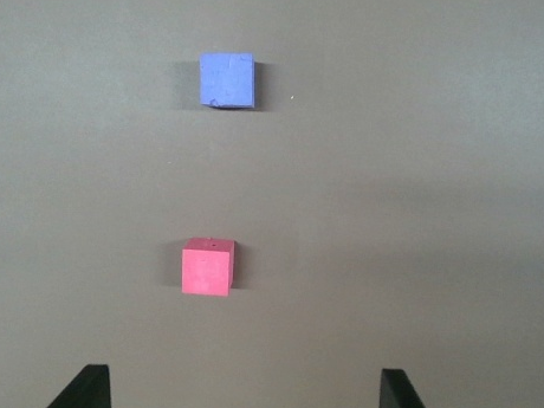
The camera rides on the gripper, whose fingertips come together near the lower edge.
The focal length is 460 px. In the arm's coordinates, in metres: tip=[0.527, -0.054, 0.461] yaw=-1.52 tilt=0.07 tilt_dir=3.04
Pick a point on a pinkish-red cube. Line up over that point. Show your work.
Pinkish-red cube: at (208, 269)
Going straight down, the gripper lands at: (270, 213)
Gap right in the picture ~ -0.079 m
Gap up in the picture ~ -0.062 m
Picture right, in the arm's axes = (cos(yaw), sin(yaw)) = (cos(-1.52), sin(-1.52)) = (0.051, -0.999)
Picture up, in the arm's axes = (-sin(yaw), cos(yaw)) = (0.999, 0.051)
Move = gap right * picture right + gap up * picture up = -0.079 * (0.051, -0.999) + (-0.062) * (0.999, 0.051) = (-0.066, 0.076) m
Target = tip + move = (0.527, -0.054) + (-0.066, 0.076) = (0.461, 0.022) m
Length of the move = sqrt((-0.066)**2 + 0.076**2) = 0.101 m
Lined up before the move (within 0.02 m)? 0.101 >= 0.02, so no
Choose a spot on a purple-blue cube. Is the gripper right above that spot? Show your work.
Purple-blue cube: at (228, 81)
Going straight down, the gripper lands at: (270, 213)
Gap right in the picture ~ -0.044 m
Gap up in the picture ~ 0.166 m
Picture right, in the arm's axes = (cos(yaw), sin(yaw)) = (cos(-1.52), sin(-1.52)) = (0.051, -0.999)
Picture up, in the arm's axes = (-sin(yaw), cos(yaw)) = (0.999, 0.051)
Move = gap right * picture right + gap up * picture up = -0.044 * (0.051, -0.999) + 0.166 * (0.999, 0.051) = (0.164, 0.052) m
Target = tip + move = (0.527, -0.054) + (0.164, 0.052) = (0.691, -0.002) m
Length of the move = sqrt(0.164**2 + 0.052**2) = 0.172 m
Lined up (within 0.02 m)? 0.172 >= 0.02, so no
